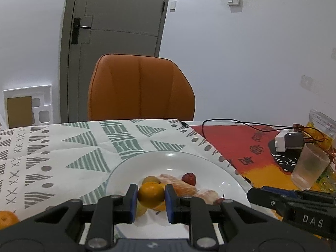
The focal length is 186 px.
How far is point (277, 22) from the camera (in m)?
0.579
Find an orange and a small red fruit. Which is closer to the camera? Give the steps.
Orange: at (151, 194), depth ≈ 13.1 cm
Small red fruit: at (189, 178), depth ≈ 29.1 cm
Compare the depths: 13.1 < 29.1
Closer: orange
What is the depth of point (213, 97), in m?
1.103
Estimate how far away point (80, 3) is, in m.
1.088
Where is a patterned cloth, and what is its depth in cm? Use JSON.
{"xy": [29, 157], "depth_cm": 29.1}
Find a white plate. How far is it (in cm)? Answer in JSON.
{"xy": [179, 160], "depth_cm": 31.7}
